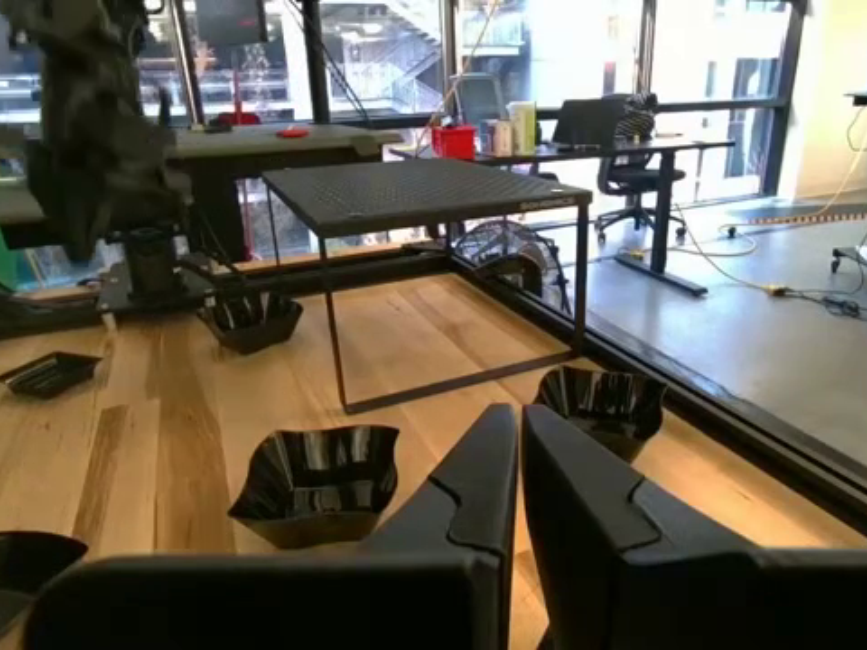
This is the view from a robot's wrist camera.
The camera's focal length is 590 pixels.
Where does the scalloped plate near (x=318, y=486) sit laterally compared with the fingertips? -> 10.2 cm to the left
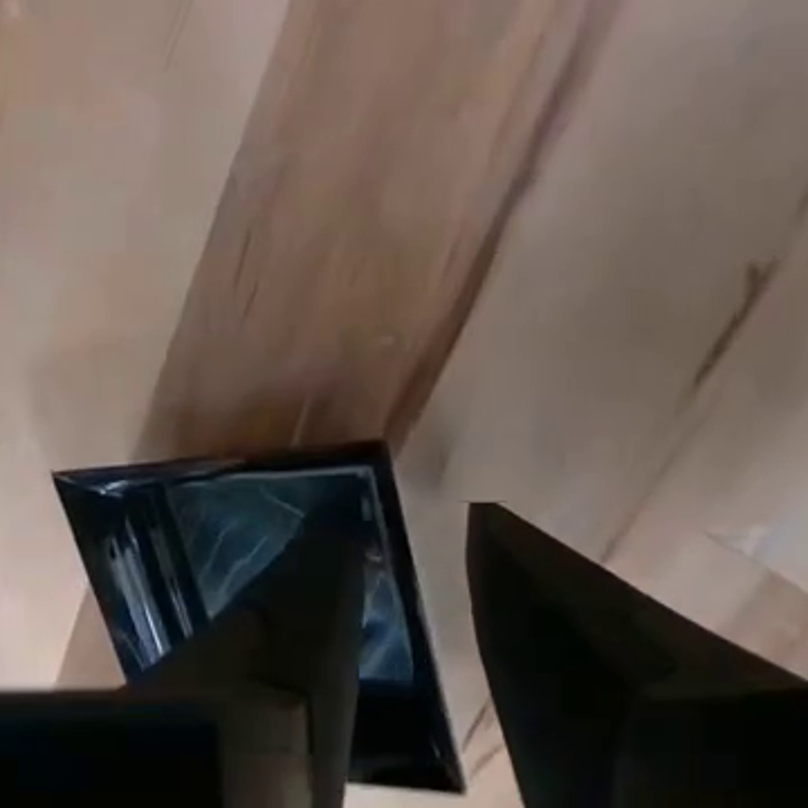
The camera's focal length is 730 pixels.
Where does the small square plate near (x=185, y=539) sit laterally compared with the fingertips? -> 3.7 cm to the left
